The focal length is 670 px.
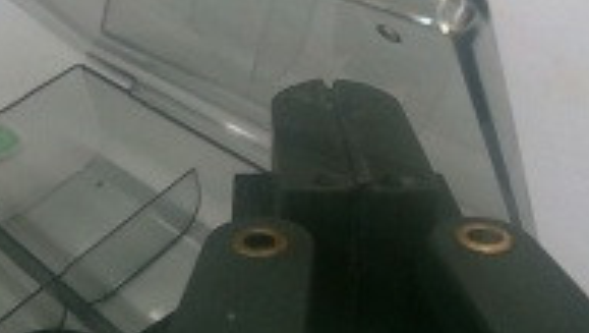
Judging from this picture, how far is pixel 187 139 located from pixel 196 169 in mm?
13

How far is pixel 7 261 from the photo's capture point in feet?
0.780

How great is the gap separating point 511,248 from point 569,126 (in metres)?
0.225

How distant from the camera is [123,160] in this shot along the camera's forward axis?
0.270 meters

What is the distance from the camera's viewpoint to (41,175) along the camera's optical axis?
0.256 meters

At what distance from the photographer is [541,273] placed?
6.7cm

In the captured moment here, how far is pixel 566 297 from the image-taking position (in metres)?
0.064

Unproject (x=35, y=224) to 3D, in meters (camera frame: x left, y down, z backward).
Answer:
(0.098, 0.022, -0.250)

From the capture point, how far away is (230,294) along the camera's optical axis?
2.44 inches

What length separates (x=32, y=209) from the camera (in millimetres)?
256

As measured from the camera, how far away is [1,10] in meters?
0.368

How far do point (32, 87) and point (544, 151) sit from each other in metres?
0.233

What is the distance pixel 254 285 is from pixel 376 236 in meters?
0.021

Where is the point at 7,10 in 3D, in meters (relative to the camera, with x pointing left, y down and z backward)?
(0.162, -0.088, -0.368)

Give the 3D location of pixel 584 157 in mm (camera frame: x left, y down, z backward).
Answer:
(-113, -4, -261)

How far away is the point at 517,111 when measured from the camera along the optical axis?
0.284m
